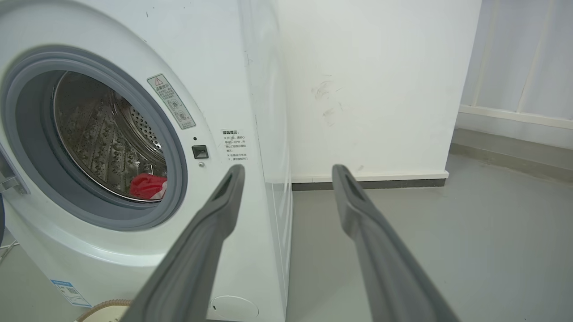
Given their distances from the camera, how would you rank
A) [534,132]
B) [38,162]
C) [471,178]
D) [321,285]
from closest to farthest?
[38,162] < [321,285] < [471,178] < [534,132]

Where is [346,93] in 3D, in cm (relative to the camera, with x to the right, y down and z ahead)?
(24.1, -25.6, 87.3)

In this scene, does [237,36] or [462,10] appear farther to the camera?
[462,10]

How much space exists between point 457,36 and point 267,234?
923 mm

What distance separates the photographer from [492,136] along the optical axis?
1.309m

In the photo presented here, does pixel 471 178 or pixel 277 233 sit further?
pixel 471 178

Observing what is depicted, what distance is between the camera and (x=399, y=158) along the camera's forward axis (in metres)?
0.964

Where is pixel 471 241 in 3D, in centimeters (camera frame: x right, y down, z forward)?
(62.4, 27.9, 72.2)

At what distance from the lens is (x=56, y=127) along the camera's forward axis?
45.4cm

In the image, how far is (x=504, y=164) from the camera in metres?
1.112

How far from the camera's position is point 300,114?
926 millimetres

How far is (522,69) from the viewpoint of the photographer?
1084 millimetres

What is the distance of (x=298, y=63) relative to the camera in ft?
2.764

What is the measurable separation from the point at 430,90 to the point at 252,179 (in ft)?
2.735

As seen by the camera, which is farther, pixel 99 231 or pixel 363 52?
pixel 363 52

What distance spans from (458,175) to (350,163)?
1.836ft

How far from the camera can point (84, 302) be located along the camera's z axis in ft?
1.888

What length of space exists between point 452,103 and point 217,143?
937 millimetres

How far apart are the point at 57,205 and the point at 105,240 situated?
0.119 metres

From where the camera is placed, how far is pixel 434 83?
0.827 metres

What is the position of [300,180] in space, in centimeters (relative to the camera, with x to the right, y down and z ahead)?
(6.9, 10.1, 104.7)

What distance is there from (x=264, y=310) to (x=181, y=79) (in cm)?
52.0

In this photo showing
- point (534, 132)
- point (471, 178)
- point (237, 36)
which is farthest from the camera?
point (534, 132)
